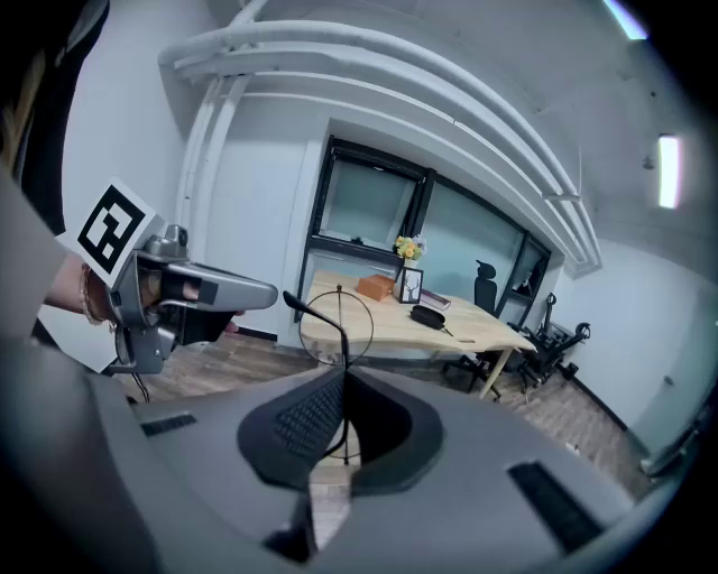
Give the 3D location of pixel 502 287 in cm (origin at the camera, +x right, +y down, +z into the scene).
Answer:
(214.1, 1.3, 197.4)

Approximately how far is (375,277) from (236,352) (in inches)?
47.18

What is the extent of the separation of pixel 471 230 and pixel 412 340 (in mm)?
1727

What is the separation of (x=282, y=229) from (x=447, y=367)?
198.8 centimetres

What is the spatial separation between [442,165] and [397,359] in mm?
1851

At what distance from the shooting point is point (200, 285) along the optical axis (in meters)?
0.109

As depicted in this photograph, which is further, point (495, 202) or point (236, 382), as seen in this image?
point (495, 202)

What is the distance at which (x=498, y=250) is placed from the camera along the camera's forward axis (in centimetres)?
175.8

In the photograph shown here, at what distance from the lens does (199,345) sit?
101.9 centimetres

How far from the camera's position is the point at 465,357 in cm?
161.2

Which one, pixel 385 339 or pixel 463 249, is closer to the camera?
pixel 385 339

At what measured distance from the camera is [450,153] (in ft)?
3.335

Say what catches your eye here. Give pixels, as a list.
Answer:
- glasses (343, 336)

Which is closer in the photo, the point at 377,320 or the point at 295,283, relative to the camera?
the point at 377,320

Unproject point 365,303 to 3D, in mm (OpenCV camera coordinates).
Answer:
(58, 79, 799)

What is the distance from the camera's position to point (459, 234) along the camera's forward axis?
1.621 m

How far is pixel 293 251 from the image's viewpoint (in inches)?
44.28

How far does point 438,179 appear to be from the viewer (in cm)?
134.4
